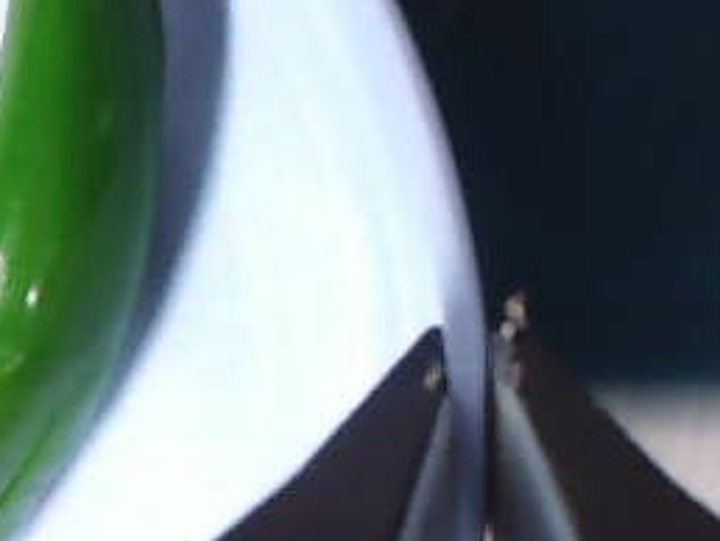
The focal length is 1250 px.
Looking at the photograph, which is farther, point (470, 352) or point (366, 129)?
point (366, 129)

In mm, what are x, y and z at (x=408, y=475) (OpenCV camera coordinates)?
(4, 16, 99)

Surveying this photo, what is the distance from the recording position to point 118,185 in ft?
0.493

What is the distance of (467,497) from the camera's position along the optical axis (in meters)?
0.124

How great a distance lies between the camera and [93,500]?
178mm

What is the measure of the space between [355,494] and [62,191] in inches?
2.62

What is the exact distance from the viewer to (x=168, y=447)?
0.170 m

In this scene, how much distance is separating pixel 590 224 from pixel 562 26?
33 millimetres

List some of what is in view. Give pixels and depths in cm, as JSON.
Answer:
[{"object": "pepper", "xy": [18, 263], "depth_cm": 15.0}]

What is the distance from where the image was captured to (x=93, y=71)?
14.5 centimetres

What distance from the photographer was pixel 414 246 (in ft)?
0.463

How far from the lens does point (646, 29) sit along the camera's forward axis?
197mm

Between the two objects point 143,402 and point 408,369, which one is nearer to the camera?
point 408,369

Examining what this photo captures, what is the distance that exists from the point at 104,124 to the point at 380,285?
37 mm

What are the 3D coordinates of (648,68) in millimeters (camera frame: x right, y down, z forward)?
(46, -32, 197)

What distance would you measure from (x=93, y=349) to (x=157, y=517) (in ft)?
0.087

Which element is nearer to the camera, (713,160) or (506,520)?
(506,520)

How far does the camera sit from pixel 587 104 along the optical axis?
204 millimetres
